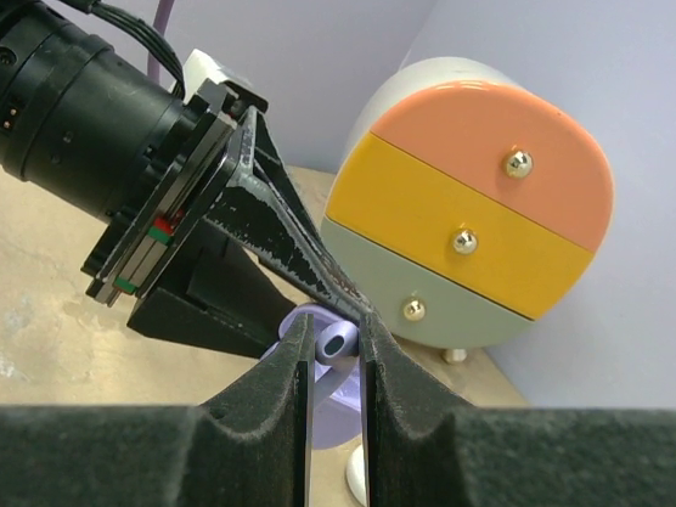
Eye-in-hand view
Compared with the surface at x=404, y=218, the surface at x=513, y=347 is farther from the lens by 16.0 cm.
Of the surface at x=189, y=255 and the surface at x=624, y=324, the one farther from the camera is the surface at x=624, y=324.
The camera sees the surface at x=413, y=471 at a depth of 4.8 cm.
